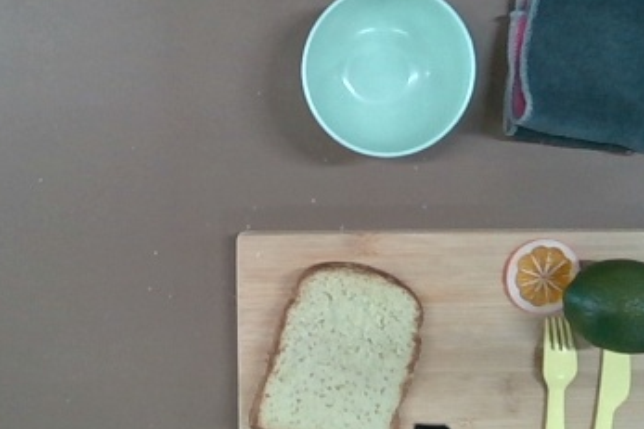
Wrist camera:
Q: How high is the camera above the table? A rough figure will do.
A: 558 mm.
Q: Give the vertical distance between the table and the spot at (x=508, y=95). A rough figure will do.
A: 16 mm.
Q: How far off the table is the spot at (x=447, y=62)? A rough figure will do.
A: 38 mm.
